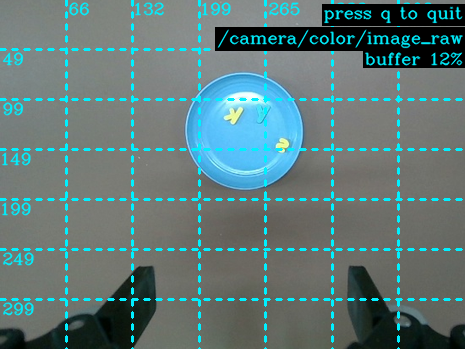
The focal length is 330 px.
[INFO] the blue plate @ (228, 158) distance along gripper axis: 41.2 cm
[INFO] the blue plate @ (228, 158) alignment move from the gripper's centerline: left by 6.8 cm; up by 1.0 cm
